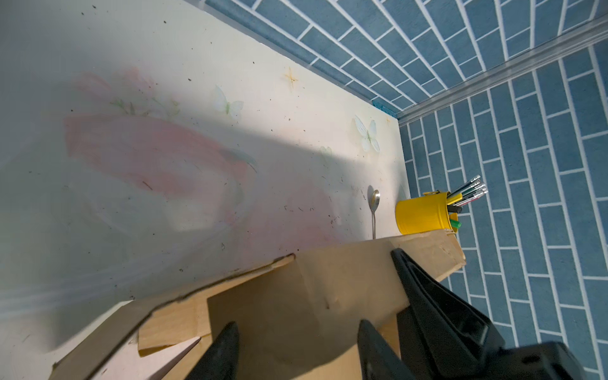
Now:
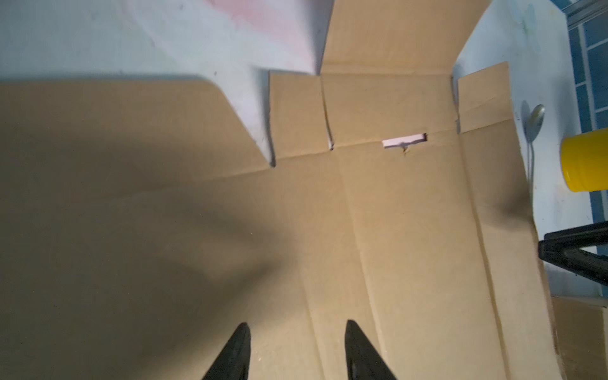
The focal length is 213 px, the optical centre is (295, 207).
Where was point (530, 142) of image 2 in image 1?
[373, 212]
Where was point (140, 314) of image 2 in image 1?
out of view
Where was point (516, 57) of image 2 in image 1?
[363, 157]
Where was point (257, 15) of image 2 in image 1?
[183, 186]
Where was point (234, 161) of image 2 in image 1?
[168, 286]
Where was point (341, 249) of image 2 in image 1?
hidden
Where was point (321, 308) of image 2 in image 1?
hidden
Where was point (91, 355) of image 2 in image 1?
out of view
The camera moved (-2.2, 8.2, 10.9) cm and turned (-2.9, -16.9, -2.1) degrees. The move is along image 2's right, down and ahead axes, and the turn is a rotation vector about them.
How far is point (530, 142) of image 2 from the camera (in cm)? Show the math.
In image 1: (373, 212)
Lens distortion: small
With the camera's turn undone = (373, 212) rotated by (2.9, 16.9, 2.1) degrees = (455, 206)
Parallax in x = 455 − 530 = -75 px
Pixels from centre = 455 − 295 = 160 px
Depth = (focal length × move right − pixels from centre × move ahead) / parallax = (213 × (-2.2) − 160 × 10.9) / (-75) = (-468.6 − 1744) / (-75) = -2212.6 / (-75) = 29.5 cm
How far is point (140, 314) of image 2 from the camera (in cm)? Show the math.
In image 1: out of view, so can't triangulate
Estimated depth ≈ 10.3 cm
